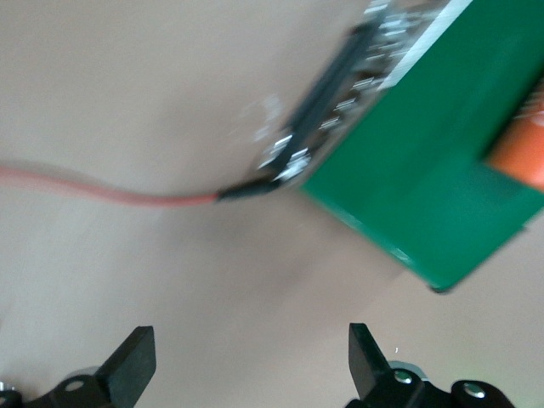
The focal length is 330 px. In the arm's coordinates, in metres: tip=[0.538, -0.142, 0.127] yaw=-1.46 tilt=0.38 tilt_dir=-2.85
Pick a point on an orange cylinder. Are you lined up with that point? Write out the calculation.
Orange cylinder: pixel (523, 148)
Going straight down, the gripper lands at: (251, 209)
Gap right in the image ≈ 0.168 m
Gap up in the image ≈ 0.071 m
Image right, in the arm's axes = (cos(yaw), sin(yaw)) = (cos(-1.46), sin(-1.46)) = (0.111, -0.994)
Image up, in the arm's axes = (-sin(yaw), cos(yaw)) = (0.994, 0.111)
Move = gap right * image right + gap up * image up = 0.168 * (0.111, -0.994) + 0.071 * (0.994, 0.111) = (0.089, -0.159) m
Goal = tip + move = (0.538, -0.142) + (0.089, -0.159) = (0.627, -0.301) m
Distance to move = sqrt(0.089^2 + (-0.159)^2) = 0.182 m
Lined up (within 0.02 m)? 0.182 >= 0.02, so no
